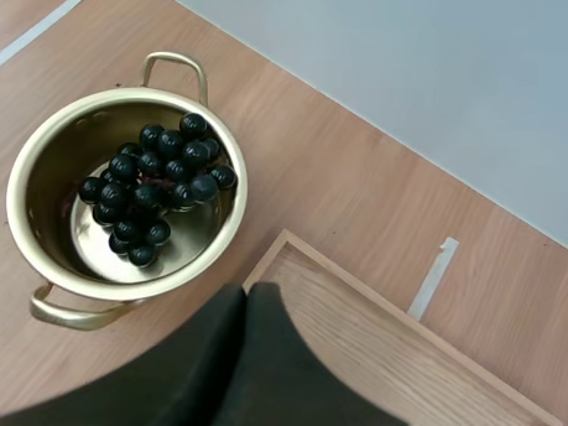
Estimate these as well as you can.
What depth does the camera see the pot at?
368 mm
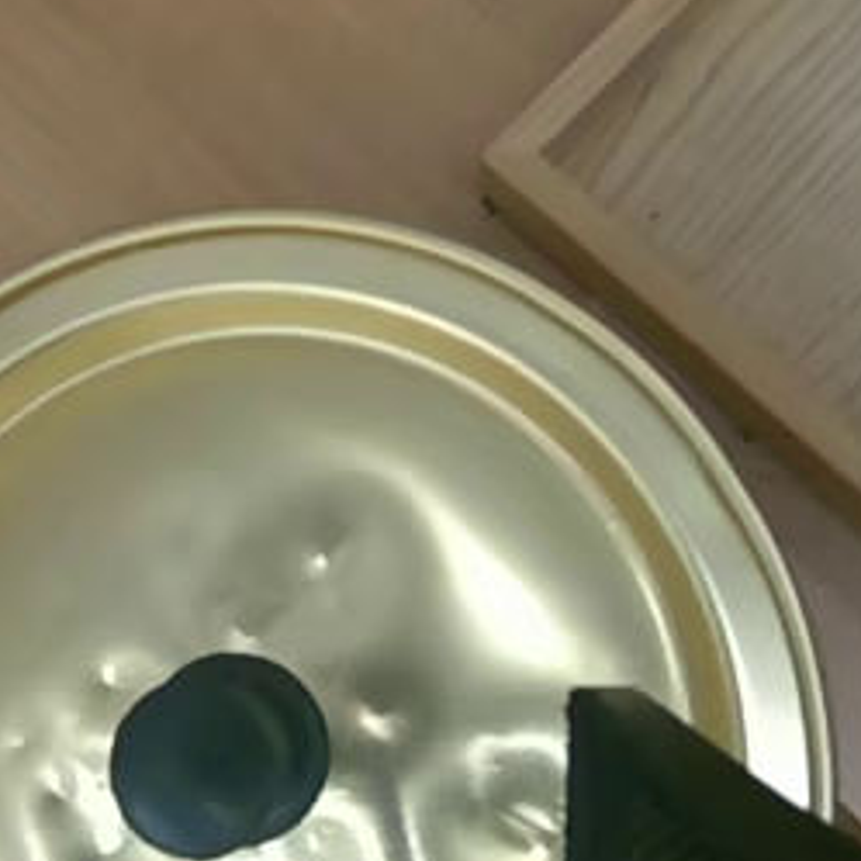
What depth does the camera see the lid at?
203 mm
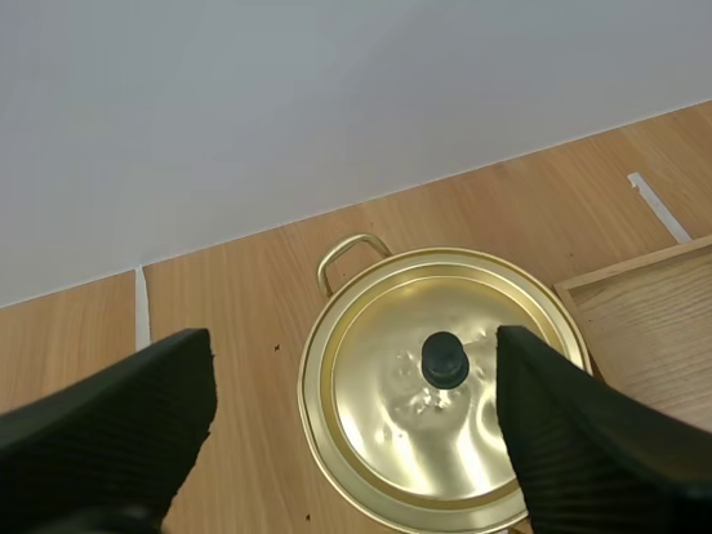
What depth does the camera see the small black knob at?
267 mm
